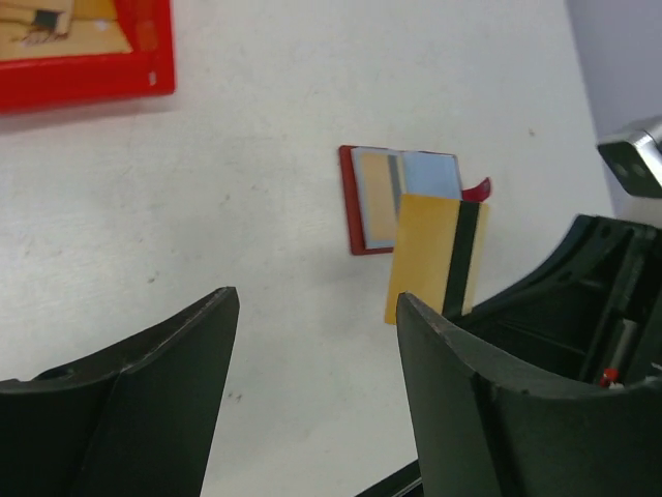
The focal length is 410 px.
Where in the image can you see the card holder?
(395, 195)

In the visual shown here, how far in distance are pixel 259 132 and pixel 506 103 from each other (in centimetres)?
36.2

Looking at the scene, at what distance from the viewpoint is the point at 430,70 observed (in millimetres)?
464

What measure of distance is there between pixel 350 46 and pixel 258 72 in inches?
4.45

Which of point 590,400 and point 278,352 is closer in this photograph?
point 590,400

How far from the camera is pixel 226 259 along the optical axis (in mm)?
314

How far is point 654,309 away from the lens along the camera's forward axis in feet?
0.671

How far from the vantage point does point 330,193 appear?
37.1 centimetres

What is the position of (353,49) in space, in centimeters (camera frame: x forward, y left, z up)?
(40.8, -2.5, 20.5)

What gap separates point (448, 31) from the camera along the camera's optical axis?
490 millimetres

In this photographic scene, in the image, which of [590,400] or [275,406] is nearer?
[590,400]

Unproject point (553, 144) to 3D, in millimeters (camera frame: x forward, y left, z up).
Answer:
(580, -324, 156)

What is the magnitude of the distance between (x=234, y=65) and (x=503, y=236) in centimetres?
35.6

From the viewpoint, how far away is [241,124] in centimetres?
33.5

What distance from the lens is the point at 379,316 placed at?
38.1 centimetres

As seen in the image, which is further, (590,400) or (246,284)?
(246,284)

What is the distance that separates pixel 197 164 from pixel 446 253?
197 millimetres

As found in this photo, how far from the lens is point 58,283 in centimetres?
25.6
